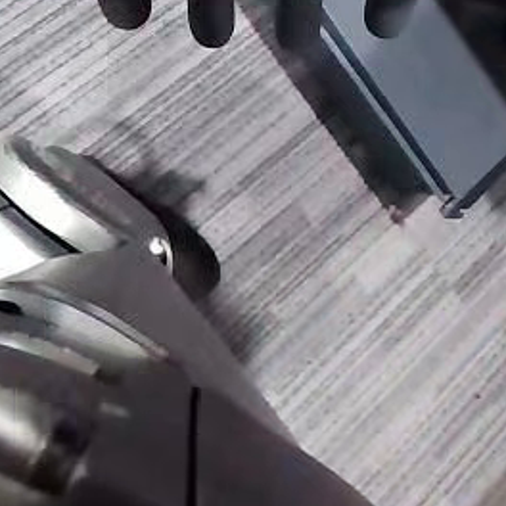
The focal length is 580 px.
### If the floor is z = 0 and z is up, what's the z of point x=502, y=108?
13.6 centimeters

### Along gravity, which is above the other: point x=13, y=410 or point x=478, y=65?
point x=13, y=410

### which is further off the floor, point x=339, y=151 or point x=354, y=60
point x=354, y=60

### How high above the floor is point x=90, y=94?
0.0 centimeters

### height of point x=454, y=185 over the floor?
14.2 centimeters

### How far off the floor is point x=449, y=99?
13.6 centimeters

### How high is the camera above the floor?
57.2 centimeters

